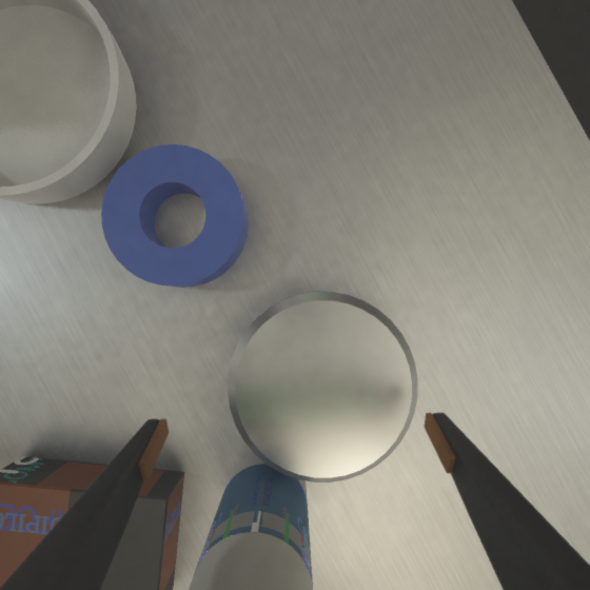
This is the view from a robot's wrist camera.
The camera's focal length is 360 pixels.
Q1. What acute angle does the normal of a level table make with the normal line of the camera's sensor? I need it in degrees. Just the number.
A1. 1

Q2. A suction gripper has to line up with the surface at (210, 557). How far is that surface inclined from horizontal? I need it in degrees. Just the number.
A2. 89

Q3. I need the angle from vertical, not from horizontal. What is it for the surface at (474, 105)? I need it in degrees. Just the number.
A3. 90

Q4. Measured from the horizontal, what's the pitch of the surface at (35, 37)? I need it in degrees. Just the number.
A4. 0

